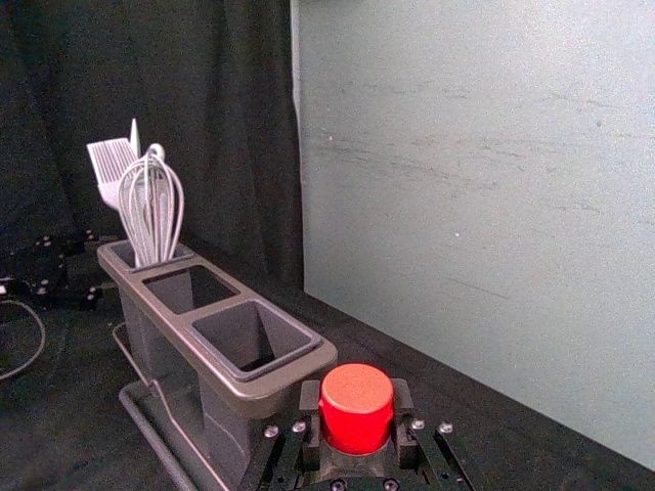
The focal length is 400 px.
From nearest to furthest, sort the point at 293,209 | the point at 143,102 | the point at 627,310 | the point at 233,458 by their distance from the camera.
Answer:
1. the point at 233,458
2. the point at 627,310
3. the point at 143,102
4. the point at 293,209

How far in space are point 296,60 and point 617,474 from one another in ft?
2.89

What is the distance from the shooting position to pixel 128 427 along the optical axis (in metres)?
0.36

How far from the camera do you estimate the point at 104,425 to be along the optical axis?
1.183ft

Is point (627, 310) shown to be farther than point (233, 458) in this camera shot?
Yes

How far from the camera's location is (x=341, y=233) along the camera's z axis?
37.30 inches

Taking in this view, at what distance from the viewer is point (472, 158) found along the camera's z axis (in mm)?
681

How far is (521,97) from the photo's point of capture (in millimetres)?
602

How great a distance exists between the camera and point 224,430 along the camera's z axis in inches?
8.91

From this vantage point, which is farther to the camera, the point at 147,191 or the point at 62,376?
the point at 62,376

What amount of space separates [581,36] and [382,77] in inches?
12.99

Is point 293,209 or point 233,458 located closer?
point 233,458

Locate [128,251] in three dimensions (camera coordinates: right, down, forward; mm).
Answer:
(-170, 4, 343)

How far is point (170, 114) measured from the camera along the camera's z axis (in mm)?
837

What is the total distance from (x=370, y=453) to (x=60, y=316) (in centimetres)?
52.8

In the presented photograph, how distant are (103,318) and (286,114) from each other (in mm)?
586

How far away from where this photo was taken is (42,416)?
0.37 metres

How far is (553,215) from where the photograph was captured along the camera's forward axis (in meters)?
0.62

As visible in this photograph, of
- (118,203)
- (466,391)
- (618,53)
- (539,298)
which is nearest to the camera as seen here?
(118,203)

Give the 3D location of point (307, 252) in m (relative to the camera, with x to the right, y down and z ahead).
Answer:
(-0.050, 0.015, 1.053)

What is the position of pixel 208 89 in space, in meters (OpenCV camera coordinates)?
(-0.252, -0.334, 0.852)

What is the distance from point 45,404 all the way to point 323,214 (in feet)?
2.25

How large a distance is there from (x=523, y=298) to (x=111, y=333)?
0.63m
